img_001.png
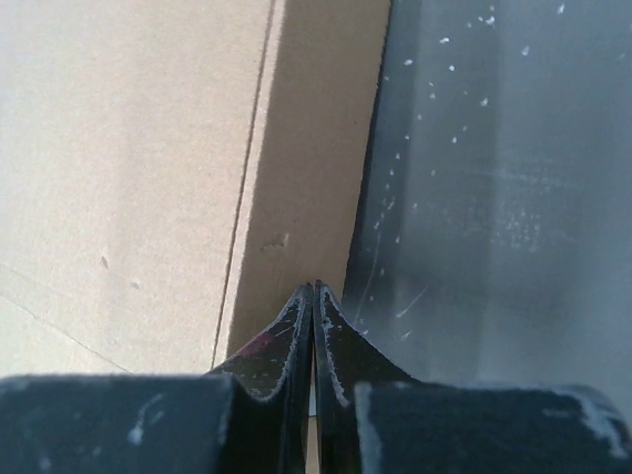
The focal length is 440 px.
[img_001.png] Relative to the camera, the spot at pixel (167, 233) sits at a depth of 145 millimeters.
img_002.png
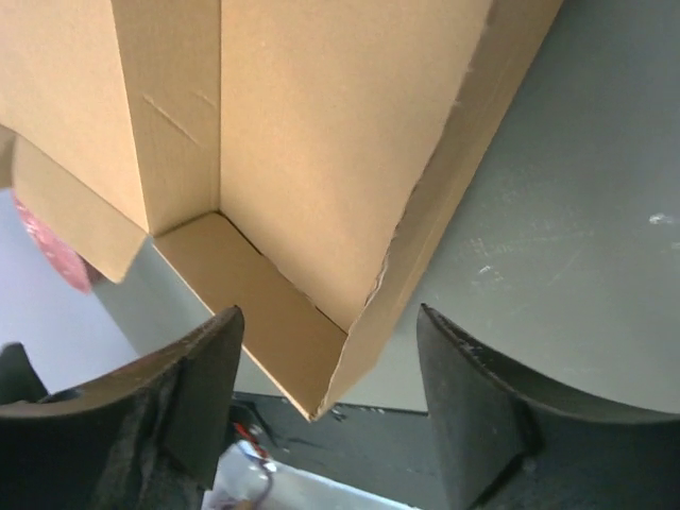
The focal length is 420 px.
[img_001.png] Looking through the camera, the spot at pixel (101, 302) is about 166 millimeters away.
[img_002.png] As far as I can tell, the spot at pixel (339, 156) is 237 millimeters from the camera.
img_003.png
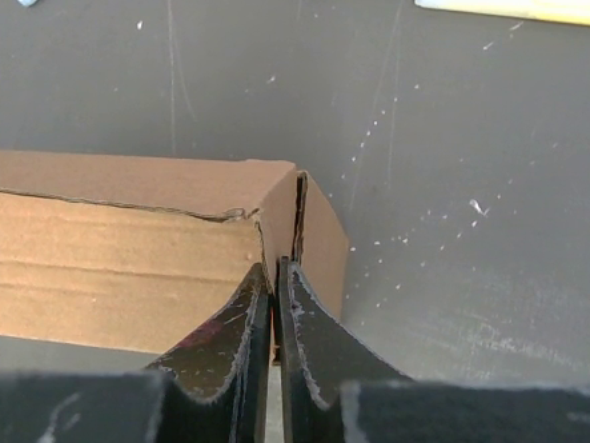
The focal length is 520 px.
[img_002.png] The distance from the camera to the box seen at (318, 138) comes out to 240 millimeters.
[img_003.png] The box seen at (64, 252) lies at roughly 170 millimeters from the camera.
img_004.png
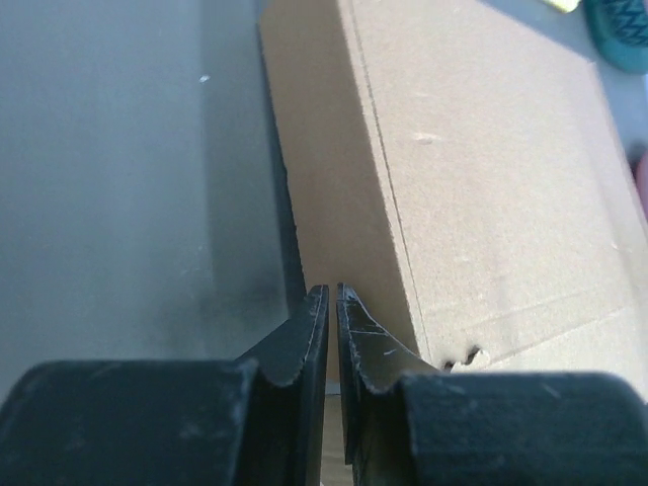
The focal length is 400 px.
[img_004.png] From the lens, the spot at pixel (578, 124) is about 261 millimeters away.
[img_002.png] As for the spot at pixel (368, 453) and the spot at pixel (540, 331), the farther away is the spot at pixel (368, 453).
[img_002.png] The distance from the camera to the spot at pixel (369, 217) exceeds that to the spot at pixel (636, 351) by 54 millimeters.
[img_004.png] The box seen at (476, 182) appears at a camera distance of 178 millimeters.
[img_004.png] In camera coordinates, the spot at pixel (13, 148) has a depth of 136 millimeters.
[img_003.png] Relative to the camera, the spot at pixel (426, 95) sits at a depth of 339 millimeters.
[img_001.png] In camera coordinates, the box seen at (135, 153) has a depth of 160 millimeters.
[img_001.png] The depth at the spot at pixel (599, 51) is 134 millimeters.
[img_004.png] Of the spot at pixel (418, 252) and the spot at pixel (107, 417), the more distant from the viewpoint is the spot at pixel (418, 252).
